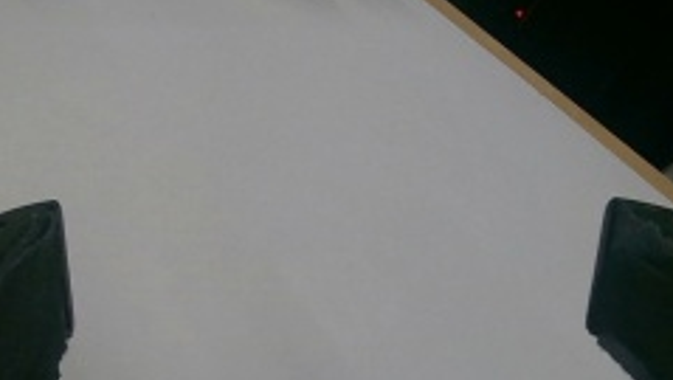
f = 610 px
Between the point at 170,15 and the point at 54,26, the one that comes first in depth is the point at 54,26.
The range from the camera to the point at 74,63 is 9.9 in.
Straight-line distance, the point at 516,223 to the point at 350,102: 4.2 in.
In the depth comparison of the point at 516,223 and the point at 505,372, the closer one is the point at 505,372.
